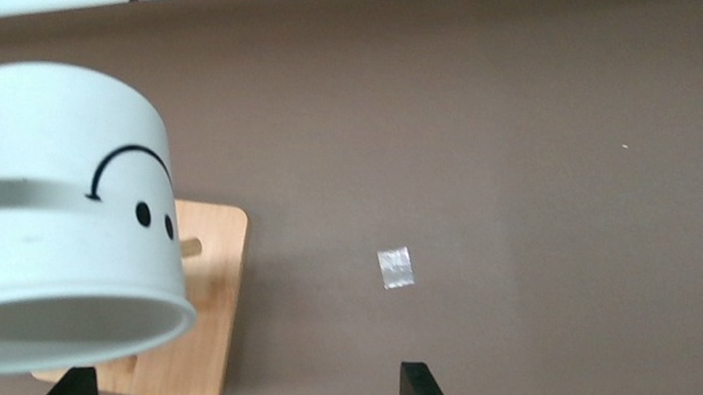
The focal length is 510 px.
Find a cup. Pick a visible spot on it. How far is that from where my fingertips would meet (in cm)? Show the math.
Where the fingertips would meet: at (252, 376), depth ≈ 16.4 cm
Cup: at (36, 255), depth ≈ 12.9 cm
Ahead = object depth − fingertip depth = 12.9 − 16.4 = -3.5 cm
Right of the fingertips ≈ -5.2 cm
Down from the fingertips ≈ -4.4 cm
Total distance = √(ahead² + right² + down²) = √((-3.5)² + (-5.2)² + (-4.4)²) = 7.7 cm
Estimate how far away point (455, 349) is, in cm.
39.5
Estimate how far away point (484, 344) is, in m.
0.39
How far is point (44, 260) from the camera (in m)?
0.13
